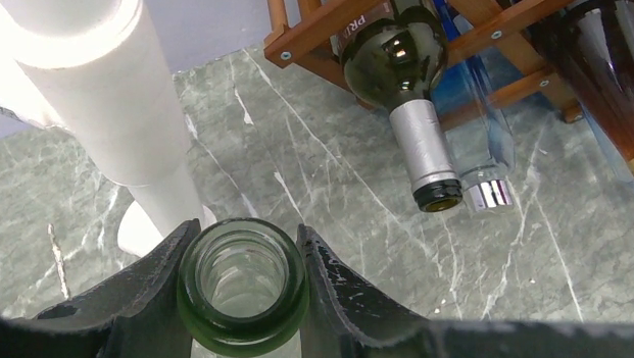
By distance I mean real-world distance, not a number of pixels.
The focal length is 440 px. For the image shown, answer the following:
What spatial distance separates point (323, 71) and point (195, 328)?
0.876 feet

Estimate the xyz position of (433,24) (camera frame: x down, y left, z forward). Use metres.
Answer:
(-0.104, -0.077, 0.306)

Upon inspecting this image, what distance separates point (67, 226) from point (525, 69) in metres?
0.440

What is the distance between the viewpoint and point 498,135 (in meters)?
0.364

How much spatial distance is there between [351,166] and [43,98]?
358mm

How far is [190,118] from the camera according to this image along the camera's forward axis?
459mm

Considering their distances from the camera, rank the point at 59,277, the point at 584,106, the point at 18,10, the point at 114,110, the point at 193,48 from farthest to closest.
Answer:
1. the point at 193,48
2. the point at 59,277
3. the point at 584,106
4. the point at 114,110
5. the point at 18,10

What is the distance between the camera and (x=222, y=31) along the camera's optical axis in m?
0.472

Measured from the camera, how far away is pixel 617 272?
42.9 cm

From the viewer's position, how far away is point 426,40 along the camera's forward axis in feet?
0.996

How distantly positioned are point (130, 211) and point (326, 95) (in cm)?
29.1

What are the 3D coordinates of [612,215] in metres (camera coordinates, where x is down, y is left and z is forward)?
(0.036, -0.283, 0.454)

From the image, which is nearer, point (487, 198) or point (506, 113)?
point (487, 198)

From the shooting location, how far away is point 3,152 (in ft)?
1.388

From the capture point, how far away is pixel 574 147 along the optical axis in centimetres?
48.4

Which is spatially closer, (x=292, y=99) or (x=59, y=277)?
(x=59, y=277)

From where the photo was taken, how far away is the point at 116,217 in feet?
1.333
